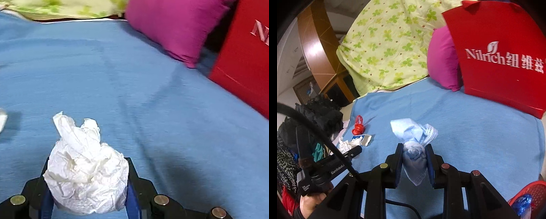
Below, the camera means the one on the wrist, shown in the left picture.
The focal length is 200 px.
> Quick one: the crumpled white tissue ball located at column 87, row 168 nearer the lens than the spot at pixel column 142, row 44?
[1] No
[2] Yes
2
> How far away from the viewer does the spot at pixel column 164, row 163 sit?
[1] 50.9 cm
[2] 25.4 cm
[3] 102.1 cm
2
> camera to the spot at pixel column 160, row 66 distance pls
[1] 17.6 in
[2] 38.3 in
1
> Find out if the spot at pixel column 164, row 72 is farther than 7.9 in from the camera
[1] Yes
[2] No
1
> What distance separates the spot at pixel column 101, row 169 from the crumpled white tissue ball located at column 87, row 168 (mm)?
7 mm
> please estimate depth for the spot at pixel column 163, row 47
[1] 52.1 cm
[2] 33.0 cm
1
